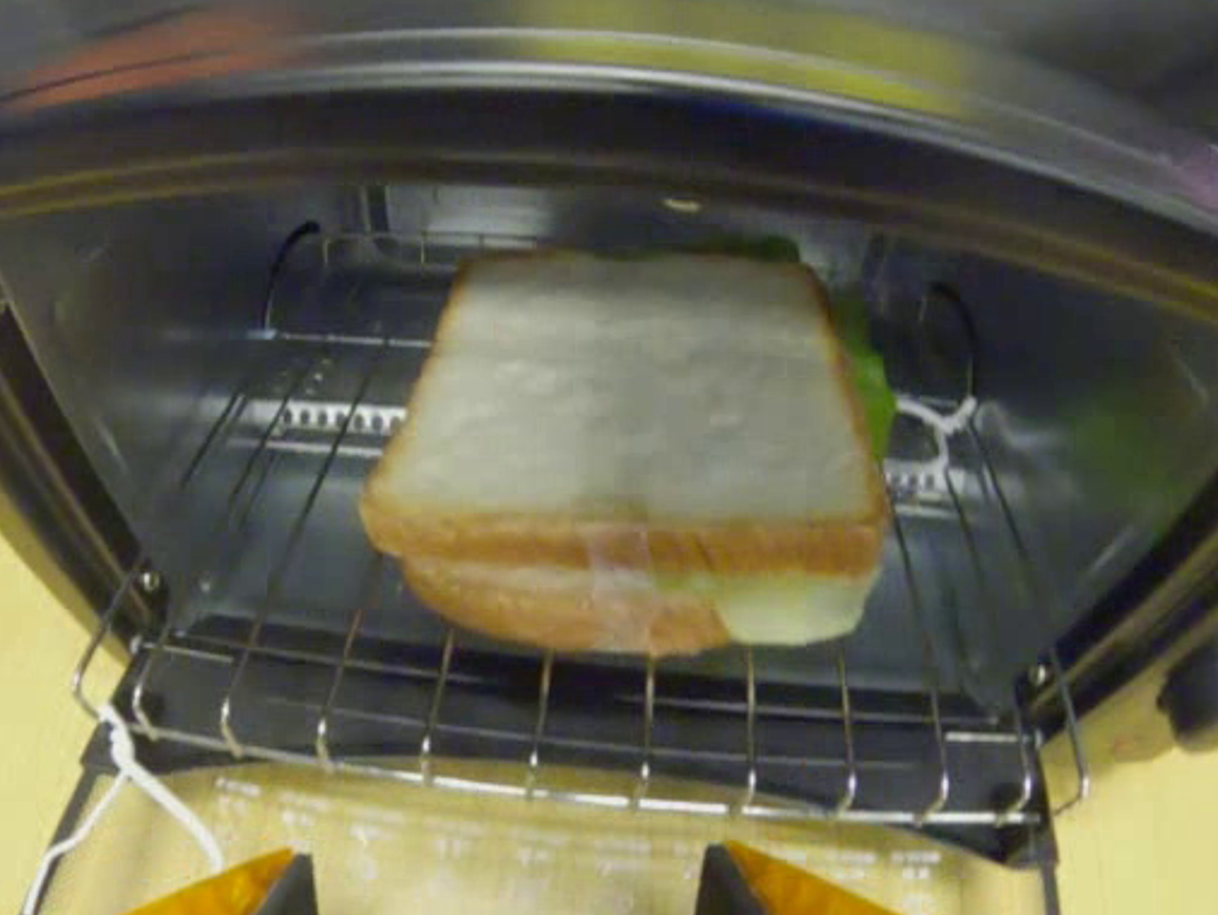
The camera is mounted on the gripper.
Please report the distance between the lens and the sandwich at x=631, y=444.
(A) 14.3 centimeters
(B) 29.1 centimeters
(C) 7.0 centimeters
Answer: A
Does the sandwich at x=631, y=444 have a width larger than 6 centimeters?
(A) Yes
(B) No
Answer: A
